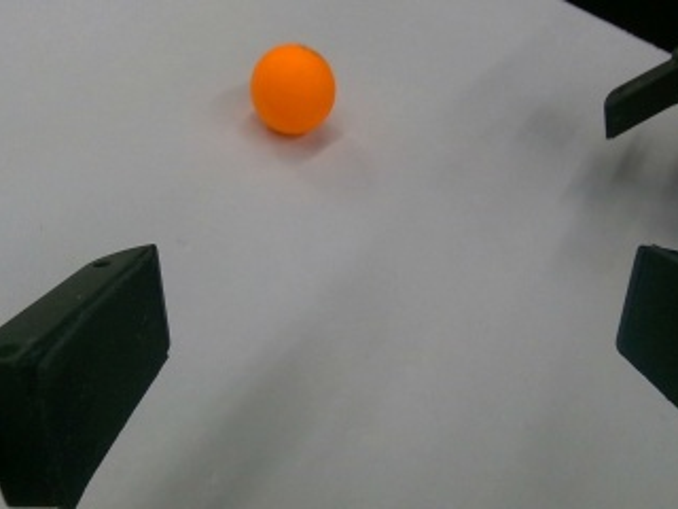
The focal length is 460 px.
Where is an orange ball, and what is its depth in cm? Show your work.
Position in the image: (291, 81)
Edge pixels: (292, 45), (292, 134)
Apparent span = 134 - 45 = 89 px
True span ≈ 3.9 cm
Distance = focal length · true span / apparent span = 460 · 3.9 / 89 = 20.2 cm
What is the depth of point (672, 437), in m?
0.178
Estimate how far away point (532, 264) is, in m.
0.215
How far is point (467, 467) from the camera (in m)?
0.155
